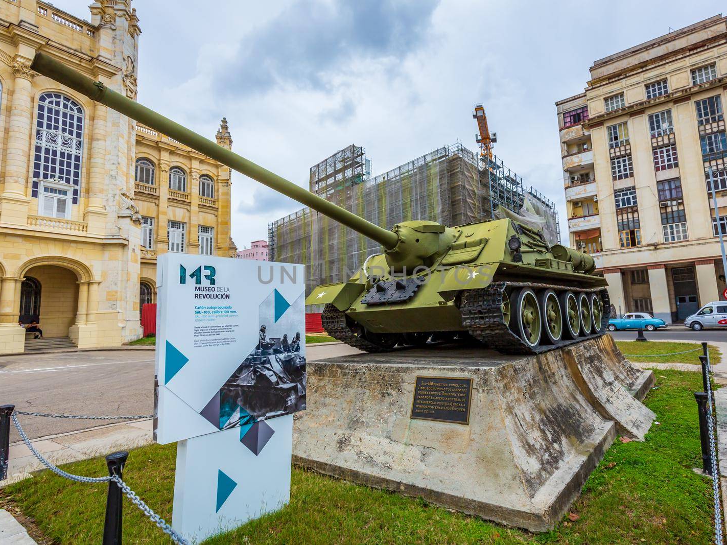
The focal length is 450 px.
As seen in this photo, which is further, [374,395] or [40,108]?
[40,108]

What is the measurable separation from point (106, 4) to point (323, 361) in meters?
26.7

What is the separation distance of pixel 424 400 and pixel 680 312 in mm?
35076

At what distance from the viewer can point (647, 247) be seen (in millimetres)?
29617

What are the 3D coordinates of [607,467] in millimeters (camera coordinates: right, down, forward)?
(2400, 1916, 4345)

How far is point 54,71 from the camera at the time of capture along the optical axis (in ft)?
10.5

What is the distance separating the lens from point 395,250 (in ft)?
21.7

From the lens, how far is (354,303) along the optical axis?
23.6 feet

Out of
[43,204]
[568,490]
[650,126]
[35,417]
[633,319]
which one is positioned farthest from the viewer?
[650,126]

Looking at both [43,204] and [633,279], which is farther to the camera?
[633,279]

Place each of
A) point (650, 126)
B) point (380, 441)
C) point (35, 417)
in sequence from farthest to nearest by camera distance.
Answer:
point (650, 126) → point (35, 417) → point (380, 441)

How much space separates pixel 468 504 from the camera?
3.46 metres

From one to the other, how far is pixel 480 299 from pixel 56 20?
1045 inches

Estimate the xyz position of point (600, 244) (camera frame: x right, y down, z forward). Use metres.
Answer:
(17.87, -2.12, 33.41)

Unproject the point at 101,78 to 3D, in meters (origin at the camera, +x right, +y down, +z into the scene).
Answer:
(-12.96, -9.64, 22.54)

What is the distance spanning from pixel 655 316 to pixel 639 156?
11052 millimetres

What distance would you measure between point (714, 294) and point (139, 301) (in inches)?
1332

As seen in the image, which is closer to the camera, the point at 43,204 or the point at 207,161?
the point at 43,204

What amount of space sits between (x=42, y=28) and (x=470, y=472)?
2731 centimetres

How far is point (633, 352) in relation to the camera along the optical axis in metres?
13.3

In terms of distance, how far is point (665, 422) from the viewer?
5.81 metres

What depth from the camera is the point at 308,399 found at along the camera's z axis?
5.21 meters

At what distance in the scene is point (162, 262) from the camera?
291 centimetres
